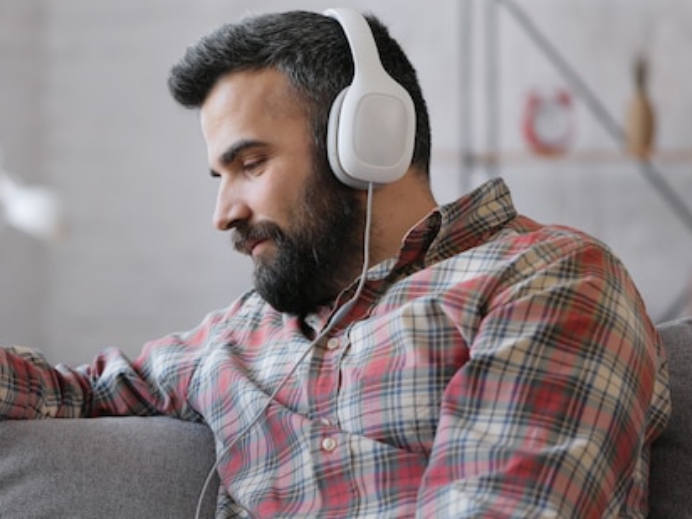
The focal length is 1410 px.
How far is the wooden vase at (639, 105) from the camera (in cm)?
352.9
